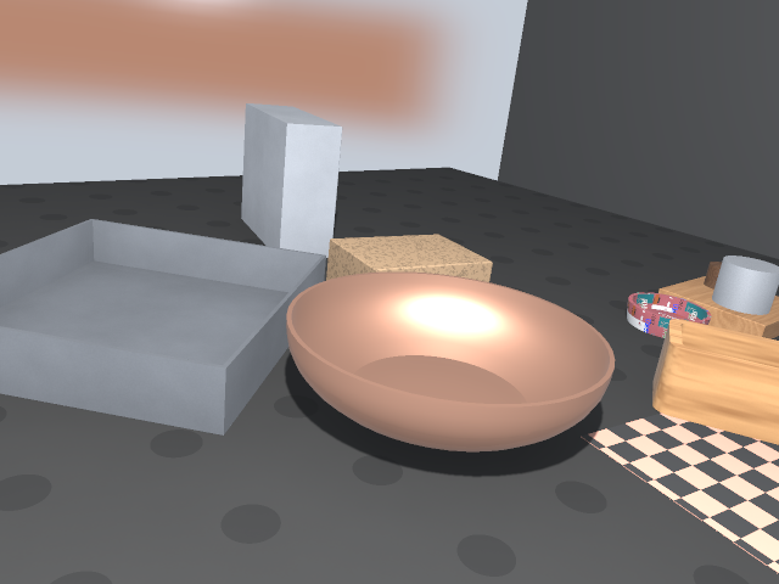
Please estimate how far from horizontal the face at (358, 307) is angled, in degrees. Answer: approx. 60 degrees
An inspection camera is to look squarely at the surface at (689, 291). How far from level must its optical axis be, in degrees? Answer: approx. 89 degrees
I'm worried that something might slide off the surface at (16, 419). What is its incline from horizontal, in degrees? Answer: approx. 0 degrees
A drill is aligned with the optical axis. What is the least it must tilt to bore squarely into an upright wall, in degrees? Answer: approx. 20 degrees
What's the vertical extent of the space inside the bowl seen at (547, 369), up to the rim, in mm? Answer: approx. 38 millimetres
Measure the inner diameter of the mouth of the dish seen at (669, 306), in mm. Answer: approx. 50 millimetres
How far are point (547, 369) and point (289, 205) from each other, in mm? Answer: approx. 246 millimetres
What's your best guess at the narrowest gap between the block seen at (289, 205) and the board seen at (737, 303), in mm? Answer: approx. 254 millimetres
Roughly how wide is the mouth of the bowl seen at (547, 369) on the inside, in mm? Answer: approx. 148 millimetres
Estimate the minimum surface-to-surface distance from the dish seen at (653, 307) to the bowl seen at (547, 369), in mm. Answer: approx. 124 millimetres
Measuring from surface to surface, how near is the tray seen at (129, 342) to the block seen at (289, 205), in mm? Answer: approx. 70 millimetres
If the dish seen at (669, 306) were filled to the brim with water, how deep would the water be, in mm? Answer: approx. 11 millimetres
